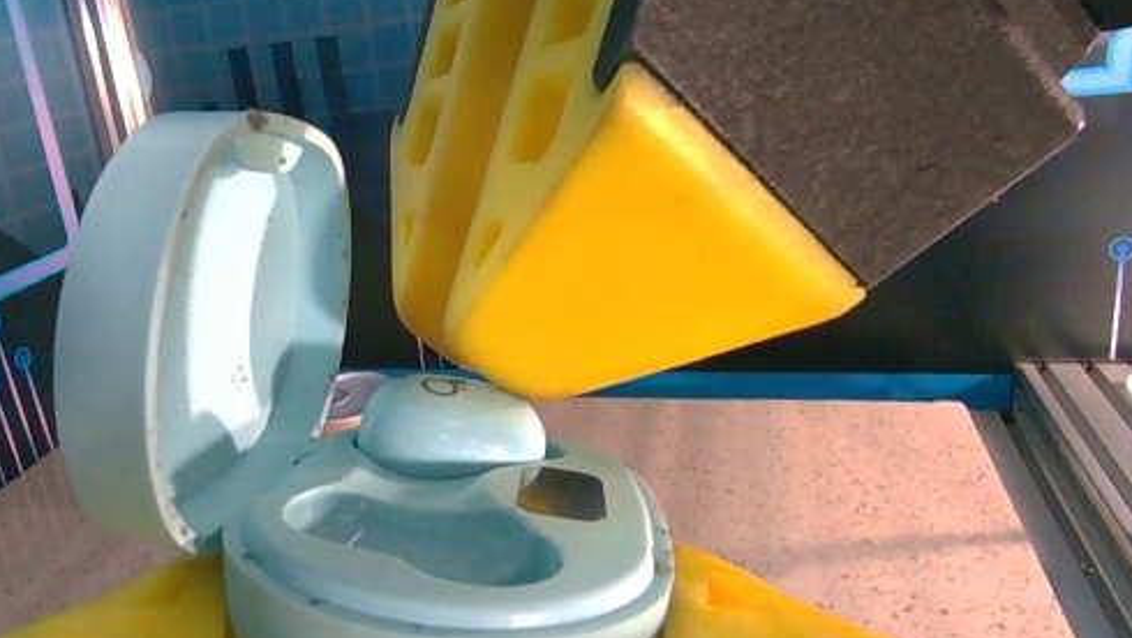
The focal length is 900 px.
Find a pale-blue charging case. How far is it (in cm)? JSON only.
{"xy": [447, 618], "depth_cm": 6.3}
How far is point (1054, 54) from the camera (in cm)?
10.1
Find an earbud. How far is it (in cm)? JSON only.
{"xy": [447, 421], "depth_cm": 9.6}
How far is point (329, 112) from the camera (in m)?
0.78
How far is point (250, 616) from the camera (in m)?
0.07
